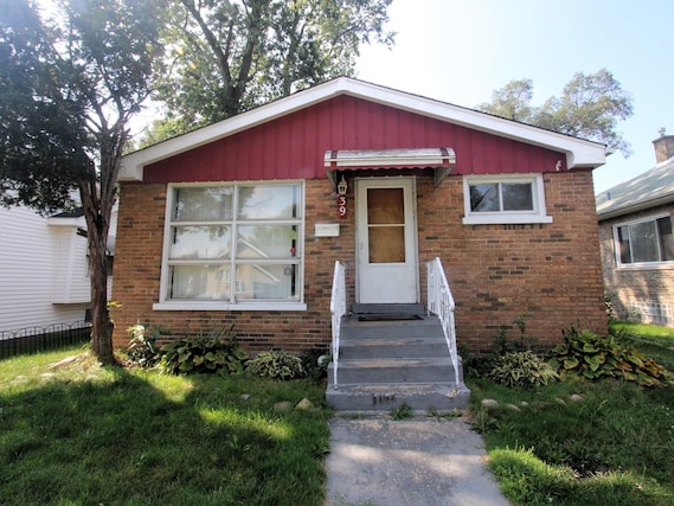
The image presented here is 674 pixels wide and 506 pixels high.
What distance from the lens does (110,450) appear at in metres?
3.08

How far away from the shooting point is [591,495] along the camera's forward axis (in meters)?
2.43

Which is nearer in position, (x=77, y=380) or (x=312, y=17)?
(x=77, y=380)

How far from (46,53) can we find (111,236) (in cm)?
769

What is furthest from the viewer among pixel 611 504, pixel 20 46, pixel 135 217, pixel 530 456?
pixel 135 217

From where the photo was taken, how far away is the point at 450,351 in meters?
4.45

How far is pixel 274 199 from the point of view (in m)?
6.38

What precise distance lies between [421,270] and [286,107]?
3.66 metres

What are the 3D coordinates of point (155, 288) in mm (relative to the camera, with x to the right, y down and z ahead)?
(-3168, 624, 6281)

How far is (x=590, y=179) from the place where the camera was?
5.76 metres

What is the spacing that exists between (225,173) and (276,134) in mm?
1138

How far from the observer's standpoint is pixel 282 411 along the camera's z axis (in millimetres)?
3865

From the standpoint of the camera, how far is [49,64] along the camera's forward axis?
5.16m

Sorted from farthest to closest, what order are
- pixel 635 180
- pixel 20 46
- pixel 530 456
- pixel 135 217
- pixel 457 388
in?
pixel 635 180 > pixel 135 217 > pixel 20 46 > pixel 457 388 > pixel 530 456

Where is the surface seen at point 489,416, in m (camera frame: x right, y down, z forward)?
(1.62, 1.73, 3.68)

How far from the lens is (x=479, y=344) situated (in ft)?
18.5

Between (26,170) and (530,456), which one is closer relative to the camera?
(530,456)

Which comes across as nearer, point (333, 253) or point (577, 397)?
point (577, 397)

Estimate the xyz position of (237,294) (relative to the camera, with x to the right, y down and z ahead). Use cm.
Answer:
(-174, 73, 626)

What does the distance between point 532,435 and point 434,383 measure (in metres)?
1.21

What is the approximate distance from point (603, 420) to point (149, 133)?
17.6 metres

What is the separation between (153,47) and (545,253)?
7.26m

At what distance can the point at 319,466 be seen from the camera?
2.90 metres
